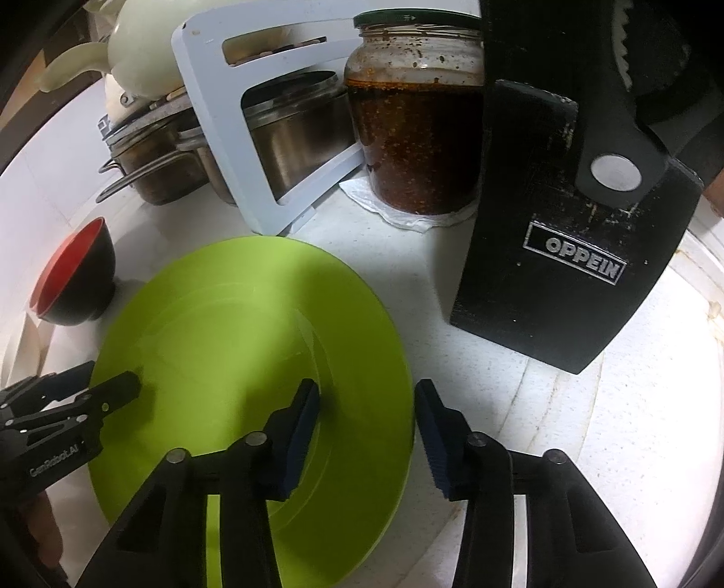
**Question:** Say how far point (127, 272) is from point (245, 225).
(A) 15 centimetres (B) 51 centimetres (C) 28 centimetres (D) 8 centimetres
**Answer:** A

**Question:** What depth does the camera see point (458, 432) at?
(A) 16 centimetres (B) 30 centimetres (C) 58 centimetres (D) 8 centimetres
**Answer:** D

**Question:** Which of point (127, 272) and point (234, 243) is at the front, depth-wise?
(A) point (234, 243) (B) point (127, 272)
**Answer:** A

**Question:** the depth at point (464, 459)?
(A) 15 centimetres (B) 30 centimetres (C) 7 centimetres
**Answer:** C

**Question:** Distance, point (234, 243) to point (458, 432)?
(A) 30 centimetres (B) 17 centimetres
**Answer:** B

